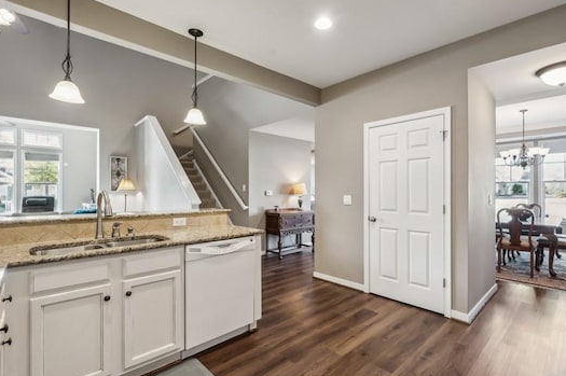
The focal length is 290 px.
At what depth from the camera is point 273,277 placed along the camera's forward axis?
430 cm

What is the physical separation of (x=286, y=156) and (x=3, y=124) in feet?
22.2

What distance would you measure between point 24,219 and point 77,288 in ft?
2.84

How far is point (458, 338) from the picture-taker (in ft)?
8.10

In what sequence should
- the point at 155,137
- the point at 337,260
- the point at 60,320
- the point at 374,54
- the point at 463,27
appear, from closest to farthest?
the point at 60,320 → the point at 463,27 → the point at 374,54 → the point at 337,260 → the point at 155,137

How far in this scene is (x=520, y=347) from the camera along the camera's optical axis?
2.30 metres

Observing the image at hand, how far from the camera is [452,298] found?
286 centimetres

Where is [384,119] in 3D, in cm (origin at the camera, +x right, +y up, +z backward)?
(122, 82, -343)

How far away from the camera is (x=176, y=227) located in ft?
9.44

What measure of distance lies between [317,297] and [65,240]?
99.4 inches

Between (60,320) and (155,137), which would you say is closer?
(60,320)

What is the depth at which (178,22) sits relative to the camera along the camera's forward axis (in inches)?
102

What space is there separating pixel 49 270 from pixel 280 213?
13.6ft

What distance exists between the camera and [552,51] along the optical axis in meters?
2.37

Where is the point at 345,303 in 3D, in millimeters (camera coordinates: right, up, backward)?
(714, -1302, -3286)

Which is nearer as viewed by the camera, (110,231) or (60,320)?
(60,320)

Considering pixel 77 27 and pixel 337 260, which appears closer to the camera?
pixel 77 27

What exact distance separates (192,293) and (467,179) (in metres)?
2.69

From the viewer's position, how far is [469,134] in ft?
9.18

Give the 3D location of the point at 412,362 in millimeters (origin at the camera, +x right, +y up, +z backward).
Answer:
(972, -1306, -2158)

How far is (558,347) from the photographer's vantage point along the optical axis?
7.47 ft

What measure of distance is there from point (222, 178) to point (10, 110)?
398 cm

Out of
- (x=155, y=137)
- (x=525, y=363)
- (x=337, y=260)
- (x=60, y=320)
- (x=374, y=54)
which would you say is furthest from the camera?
(x=155, y=137)
